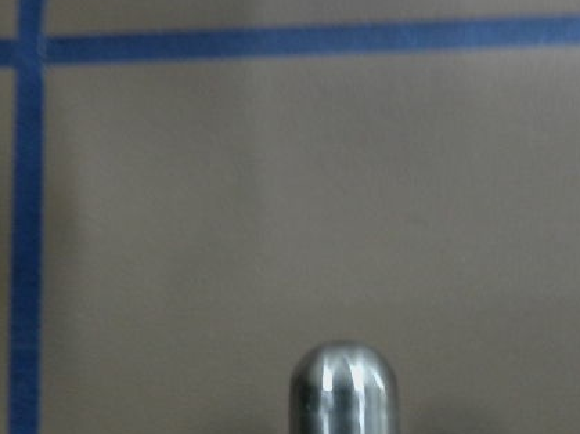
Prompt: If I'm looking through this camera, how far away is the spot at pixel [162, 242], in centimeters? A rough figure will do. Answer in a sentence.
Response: From the viewpoint of this photo, the spot at pixel [162, 242] is 20 cm away.

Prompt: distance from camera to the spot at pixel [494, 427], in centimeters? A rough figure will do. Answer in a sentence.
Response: Seen from the camera, the spot at pixel [494, 427] lies at a depth of 19 cm.

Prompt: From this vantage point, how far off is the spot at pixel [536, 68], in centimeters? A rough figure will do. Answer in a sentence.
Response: The distance from the camera to the spot at pixel [536, 68] is 19 cm.

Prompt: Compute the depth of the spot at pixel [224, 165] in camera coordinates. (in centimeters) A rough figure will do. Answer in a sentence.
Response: The estimated depth of the spot at pixel [224, 165] from the camera is 20 cm.

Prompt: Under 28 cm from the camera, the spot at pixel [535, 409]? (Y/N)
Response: Y

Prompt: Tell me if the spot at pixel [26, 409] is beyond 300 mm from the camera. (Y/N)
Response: N

